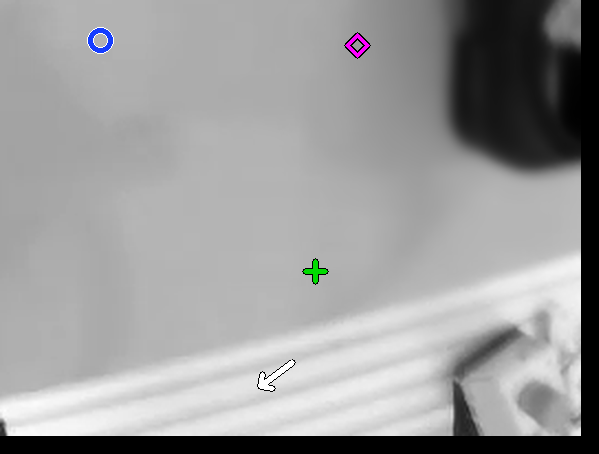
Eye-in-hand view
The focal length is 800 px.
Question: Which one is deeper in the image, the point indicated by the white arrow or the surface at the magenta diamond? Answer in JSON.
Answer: {"value": "point indicated by the white arrow"}

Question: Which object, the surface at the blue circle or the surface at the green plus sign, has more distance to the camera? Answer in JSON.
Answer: {"value": "surface at the green plus sign"}

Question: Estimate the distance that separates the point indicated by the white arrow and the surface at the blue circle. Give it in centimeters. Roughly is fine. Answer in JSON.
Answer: {"value_cm": 35}

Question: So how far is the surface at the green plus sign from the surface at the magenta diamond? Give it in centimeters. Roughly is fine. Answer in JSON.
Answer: {"value_cm": 13}

